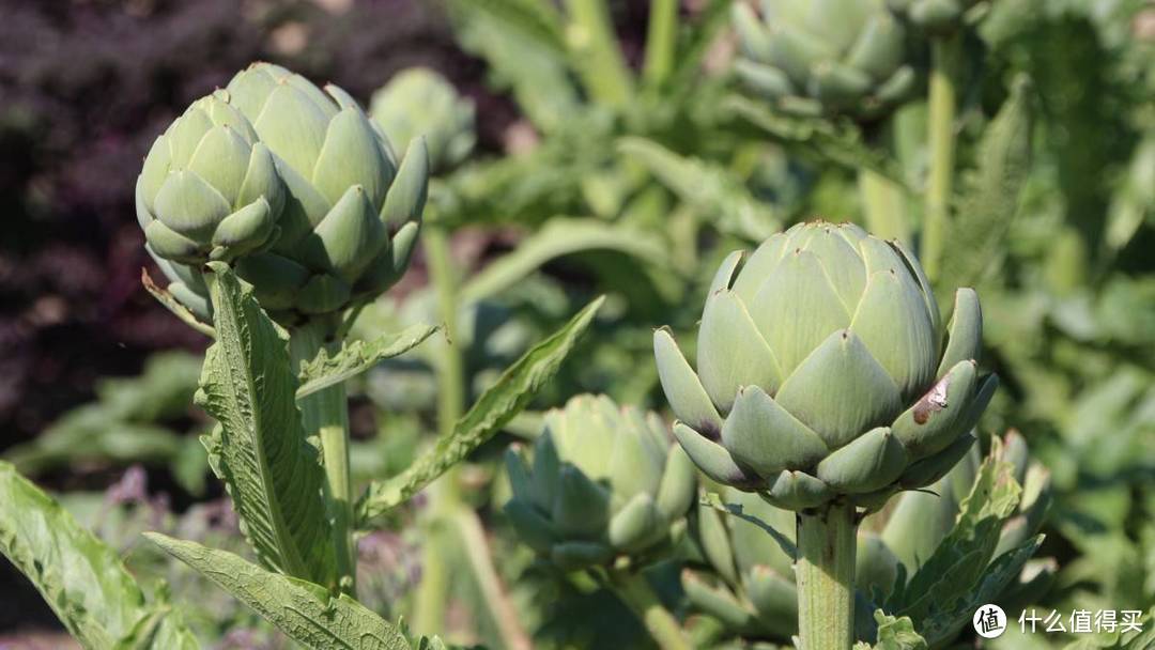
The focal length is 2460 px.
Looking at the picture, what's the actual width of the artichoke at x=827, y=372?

9.3cm

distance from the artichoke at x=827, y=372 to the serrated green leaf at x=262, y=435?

17.9cm

